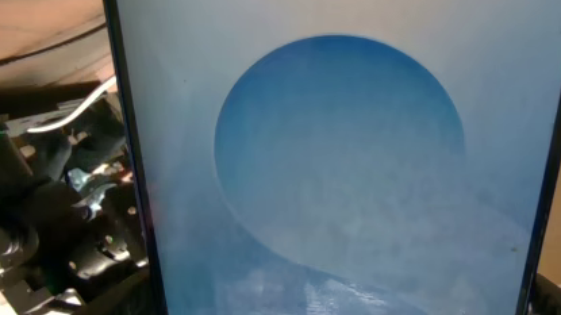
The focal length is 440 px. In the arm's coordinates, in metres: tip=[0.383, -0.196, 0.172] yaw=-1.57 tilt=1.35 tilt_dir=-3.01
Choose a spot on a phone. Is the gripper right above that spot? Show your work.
Phone: at (348, 31)
Where the gripper would land: (339, 295)
Error right in the image ≈ 0.028 m
Error up in the image ≈ 0.015 m
Image right, in the arm's axes = (cos(yaw), sin(yaw)) = (cos(-1.57), sin(-1.57)) = (0.001, -1.000)
Image up, in the arm's axes = (-sin(yaw), cos(yaw)) = (1.000, 0.001)
Move = error right × image right + error up × image up = 0.028 × (0.001, -1.000) + 0.015 × (1.000, 0.001) = (0.015, -0.028) m
New position = tip + move = (0.383, -0.196) + (0.015, -0.028) = (0.398, -0.224) m
Length of the move = √(0.015² + (-0.028)²) = 0.032 m
Lined up (within 0.02 m)? 0.032 ≥ 0.02, so no
